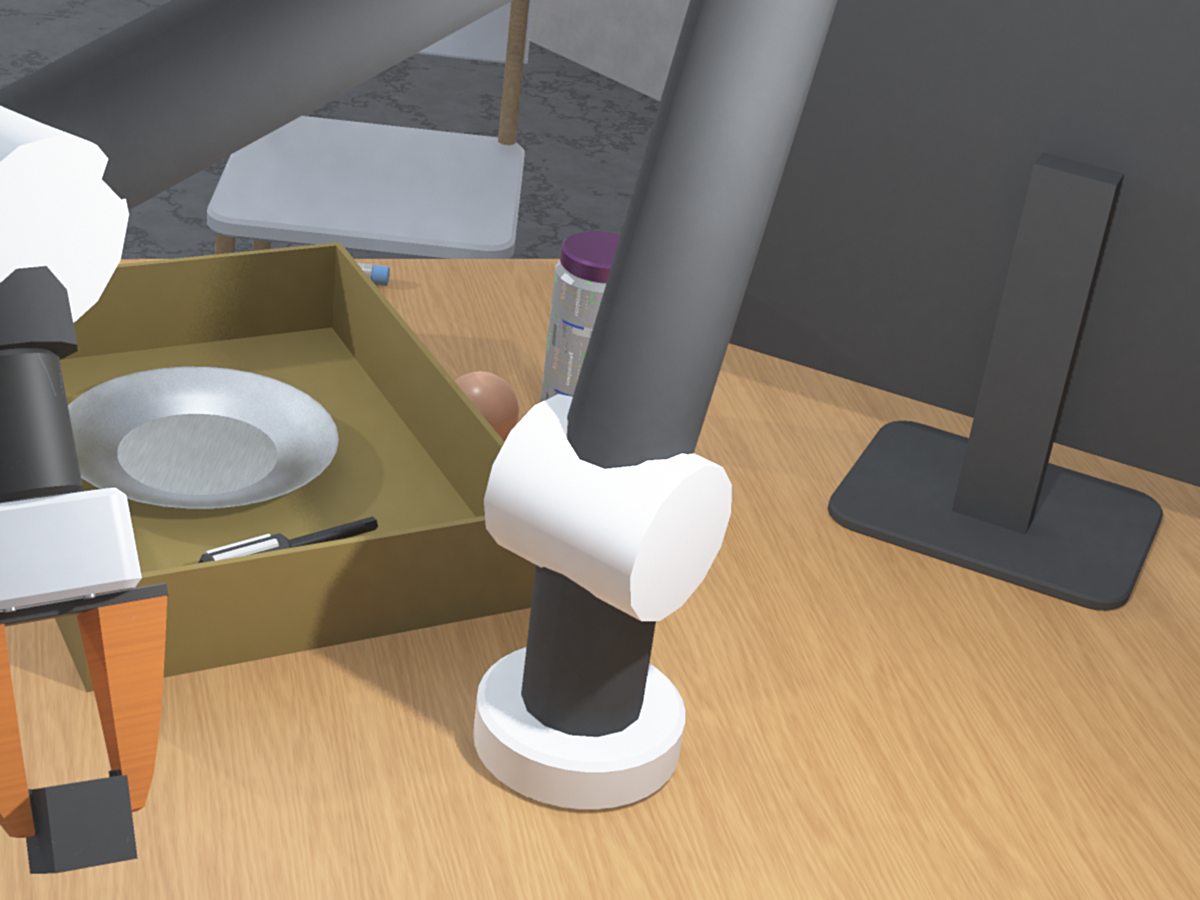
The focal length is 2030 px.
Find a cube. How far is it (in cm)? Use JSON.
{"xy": [82, 826], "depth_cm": 83.6}
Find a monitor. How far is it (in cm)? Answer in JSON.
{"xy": [1000, 273], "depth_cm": 140.0}
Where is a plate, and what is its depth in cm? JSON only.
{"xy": [200, 437], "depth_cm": 144.1}
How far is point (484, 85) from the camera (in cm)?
471.4
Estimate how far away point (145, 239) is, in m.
3.816
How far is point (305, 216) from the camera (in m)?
2.892
